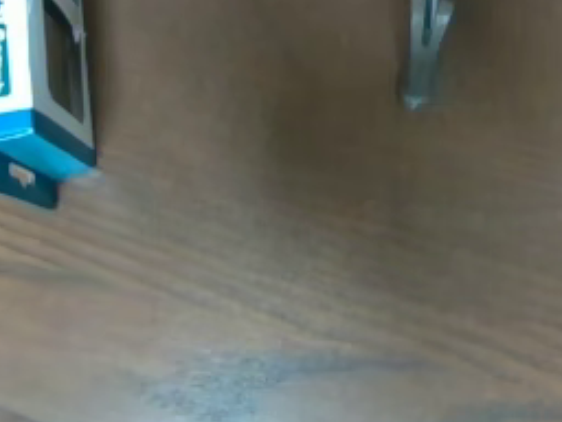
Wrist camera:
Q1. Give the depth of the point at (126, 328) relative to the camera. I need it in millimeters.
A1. The depth is 313 millimeters.

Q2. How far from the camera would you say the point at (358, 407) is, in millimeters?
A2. It's roughly 305 millimeters from the lens.

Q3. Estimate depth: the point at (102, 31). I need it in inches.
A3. Looks like 13.0 inches.

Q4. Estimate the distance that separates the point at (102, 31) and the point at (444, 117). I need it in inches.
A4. Roughly 6.4 inches in a straight line.

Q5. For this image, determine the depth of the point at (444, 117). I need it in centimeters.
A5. That's 31.9 centimeters.

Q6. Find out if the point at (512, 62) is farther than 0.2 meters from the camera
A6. Yep.

